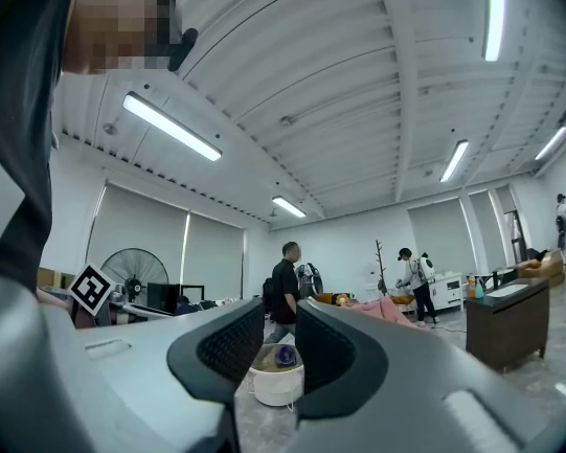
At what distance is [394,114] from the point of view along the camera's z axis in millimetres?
1411

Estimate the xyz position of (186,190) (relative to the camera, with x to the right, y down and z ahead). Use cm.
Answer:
(-196.8, -72.1, 290.4)

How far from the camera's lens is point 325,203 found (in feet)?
12.638

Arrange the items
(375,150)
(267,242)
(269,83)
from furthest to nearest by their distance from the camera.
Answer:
(267,242), (375,150), (269,83)

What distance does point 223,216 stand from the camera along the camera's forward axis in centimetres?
370.9

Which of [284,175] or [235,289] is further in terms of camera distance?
[235,289]

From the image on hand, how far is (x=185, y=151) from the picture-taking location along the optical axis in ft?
6.322

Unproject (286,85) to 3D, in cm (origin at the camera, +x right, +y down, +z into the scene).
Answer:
(3.0, -134.7, 120.3)

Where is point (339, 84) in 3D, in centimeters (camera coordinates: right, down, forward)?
(54.9, -137.7, 116.6)

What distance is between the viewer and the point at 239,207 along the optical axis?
3886mm

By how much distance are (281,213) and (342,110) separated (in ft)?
10.559

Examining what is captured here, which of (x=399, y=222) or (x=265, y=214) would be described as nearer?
(x=399, y=222)

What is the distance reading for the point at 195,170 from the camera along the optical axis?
7.716 ft

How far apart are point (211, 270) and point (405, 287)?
4.086 meters

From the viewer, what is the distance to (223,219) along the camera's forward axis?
3.705 m

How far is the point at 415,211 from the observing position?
3.218 m

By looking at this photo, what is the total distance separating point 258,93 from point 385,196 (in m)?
3.616

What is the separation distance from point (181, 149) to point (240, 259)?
3040mm

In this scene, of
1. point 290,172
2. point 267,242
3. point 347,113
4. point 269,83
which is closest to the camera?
point 269,83

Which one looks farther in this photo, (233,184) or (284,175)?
(233,184)

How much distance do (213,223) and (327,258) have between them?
3.001m

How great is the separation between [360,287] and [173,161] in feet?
14.777

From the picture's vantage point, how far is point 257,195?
3336mm
